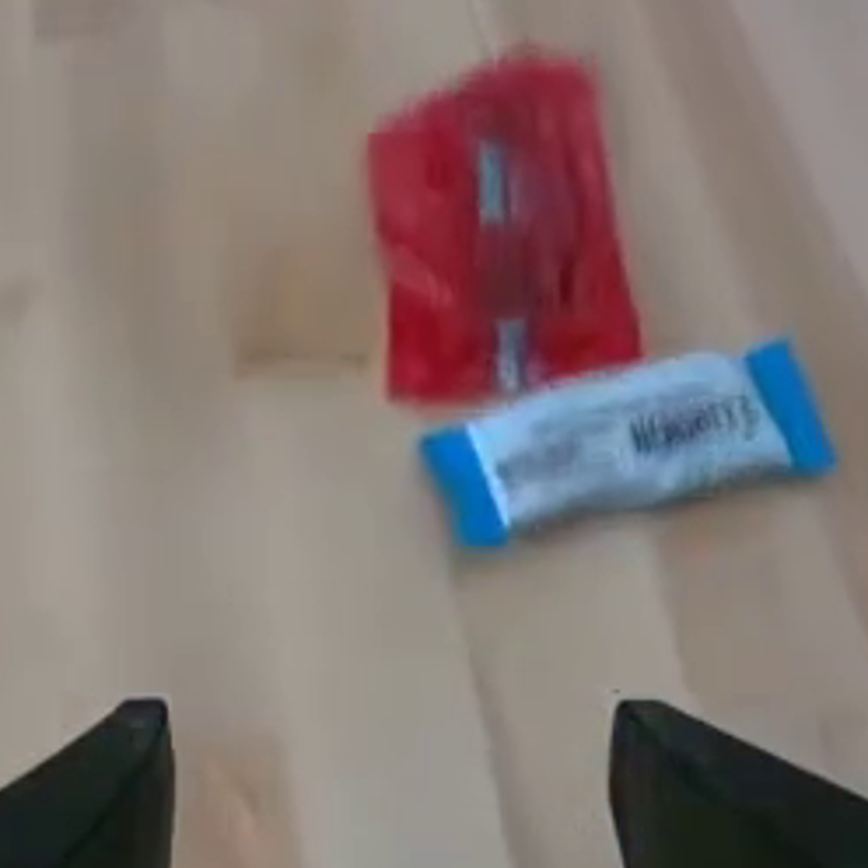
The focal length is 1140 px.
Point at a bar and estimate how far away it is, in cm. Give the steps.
Position in the image: (628, 439)
Edges: (434, 487), (813, 399)
Size in the image = √((813 − 434)² + (487 − 399)²) = 389 px
True size ≈ 9.4 cm
Distance from the camera = focal length × true size / size in the image = 1140 × 9.4 / 389 = 27.5 cm
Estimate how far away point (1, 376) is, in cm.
28.5
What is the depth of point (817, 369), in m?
0.283
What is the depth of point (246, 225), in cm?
30.3
